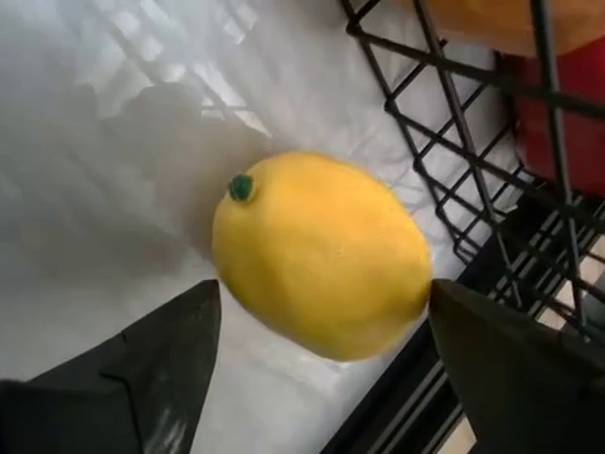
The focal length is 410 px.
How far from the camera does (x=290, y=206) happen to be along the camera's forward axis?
99 millimetres

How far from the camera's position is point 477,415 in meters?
0.085

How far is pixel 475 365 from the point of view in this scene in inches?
3.33

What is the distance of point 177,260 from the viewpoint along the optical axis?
0.402 feet

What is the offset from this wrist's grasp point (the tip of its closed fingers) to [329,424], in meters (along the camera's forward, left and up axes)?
(0.070, -0.005, -0.068)

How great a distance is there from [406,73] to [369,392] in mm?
137

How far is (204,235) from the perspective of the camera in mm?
125

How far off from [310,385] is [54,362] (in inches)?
3.66

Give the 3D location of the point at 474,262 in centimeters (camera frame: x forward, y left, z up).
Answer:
(19.8, -8.2, -1.7)

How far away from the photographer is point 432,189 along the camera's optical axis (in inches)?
6.61

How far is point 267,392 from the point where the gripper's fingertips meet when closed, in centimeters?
6.3

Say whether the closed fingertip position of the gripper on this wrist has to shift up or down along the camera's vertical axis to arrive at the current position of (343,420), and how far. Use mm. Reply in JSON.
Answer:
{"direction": "down", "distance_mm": 68}

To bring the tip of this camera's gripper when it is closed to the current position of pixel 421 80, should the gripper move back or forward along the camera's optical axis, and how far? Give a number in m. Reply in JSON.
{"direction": "forward", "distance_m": 0.036}

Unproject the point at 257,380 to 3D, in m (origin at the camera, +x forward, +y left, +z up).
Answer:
(0.147, 0.016, -0.055)

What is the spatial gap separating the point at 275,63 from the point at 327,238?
0.055m

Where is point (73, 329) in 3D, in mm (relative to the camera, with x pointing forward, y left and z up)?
(112, 65, -29)

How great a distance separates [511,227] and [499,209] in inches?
0.59

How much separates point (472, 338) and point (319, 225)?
1.62 inches

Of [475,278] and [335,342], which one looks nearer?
[335,342]

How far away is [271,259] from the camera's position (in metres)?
0.098

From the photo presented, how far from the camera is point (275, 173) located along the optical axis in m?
0.104

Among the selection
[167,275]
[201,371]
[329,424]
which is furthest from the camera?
[329,424]

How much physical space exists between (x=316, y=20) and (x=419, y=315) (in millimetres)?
88

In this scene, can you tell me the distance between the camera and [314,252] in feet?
0.319

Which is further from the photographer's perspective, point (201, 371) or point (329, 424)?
point (329, 424)

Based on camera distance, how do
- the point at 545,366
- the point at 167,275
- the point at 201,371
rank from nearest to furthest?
1. the point at 545,366
2. the point at 201,371
3. the point at 167,275

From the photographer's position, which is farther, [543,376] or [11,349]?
[11,349]
